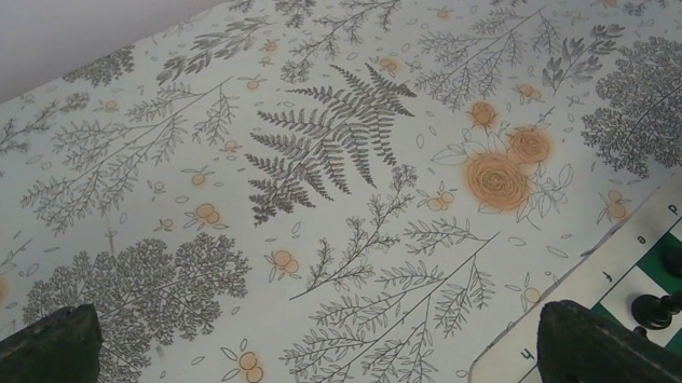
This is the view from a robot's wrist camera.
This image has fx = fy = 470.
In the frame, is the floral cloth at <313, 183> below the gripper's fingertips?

No.

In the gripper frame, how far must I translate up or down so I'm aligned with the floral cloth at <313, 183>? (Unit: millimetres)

It's 74 mm down.

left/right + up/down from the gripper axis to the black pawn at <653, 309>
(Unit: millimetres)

Shift 192 mm right and 114 mm down.

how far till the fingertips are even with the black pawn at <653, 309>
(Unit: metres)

Something like 0.132 m.

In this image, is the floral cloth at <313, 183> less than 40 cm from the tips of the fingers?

Yes.

